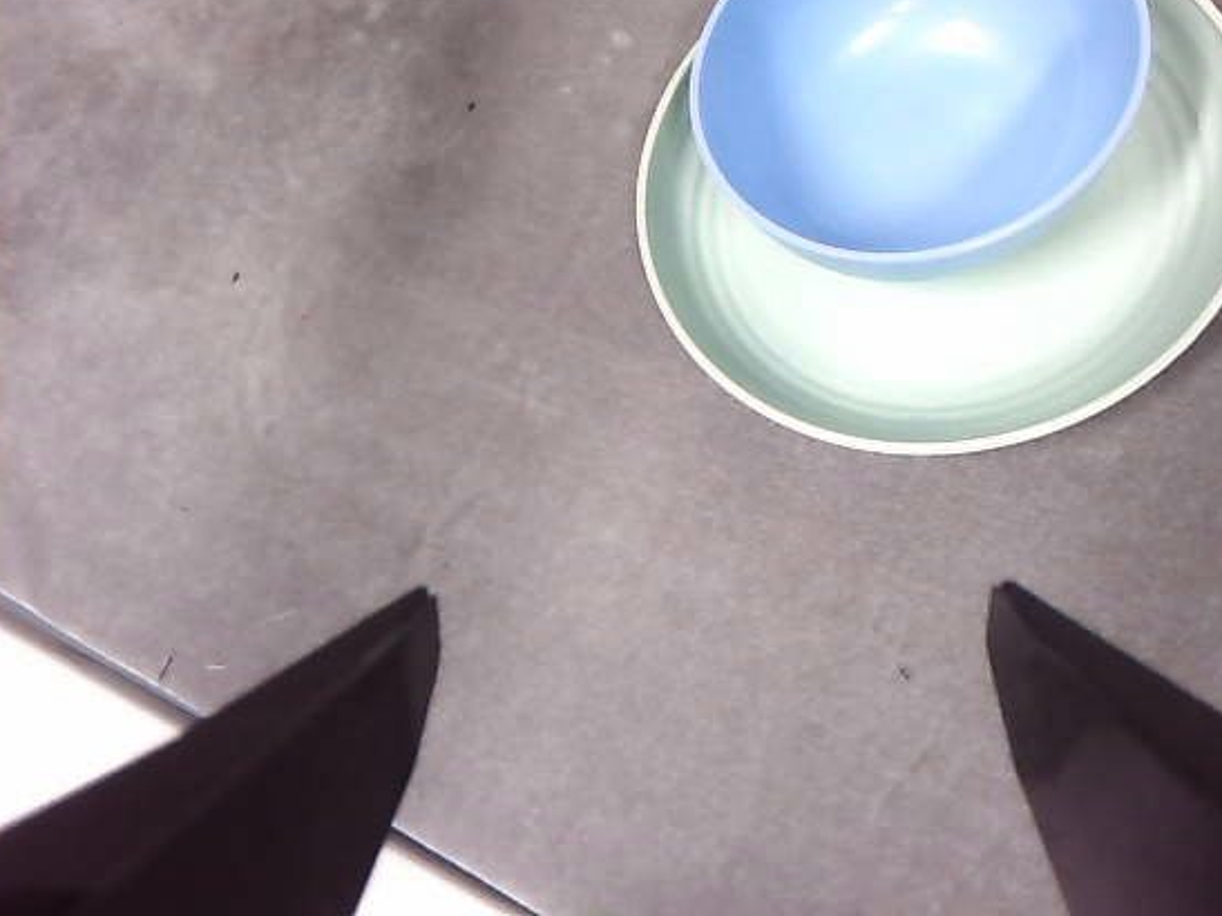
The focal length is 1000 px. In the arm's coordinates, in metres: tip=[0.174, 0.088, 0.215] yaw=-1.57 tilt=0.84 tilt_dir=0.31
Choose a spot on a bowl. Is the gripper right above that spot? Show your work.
Bowl: pixel (919, 65)
Where the gripper would land: (924, 741)
Error right in the picture: about 0.017 m
Error up in the picture: about 0.235 m
Picture right, in the arm's axes = (cos(yaw), sin(yaw)) = (cos(-1.57), sin(-1.57)) = (0.001, -1.000)
Picture up, in the arm's axes = (-sin(yaw), cos(yaw)) = (1.000, 0.001)
Move = error right * picture right + error up * picture up = 0.017 * (0.001, -1.000) + 0.235 * (1.000, 0.001) = (0.235, -0.017) m
Goal = tip + move = (0.174, 0.088) + (0.235, -0.017) = (0.409, 0.071) m
Length of the move = sqrt(0.235^2 + (-0.017)^2) = 0.236 m
Lined up (within 0.02 m)? 0.236 >= 0.02, so no
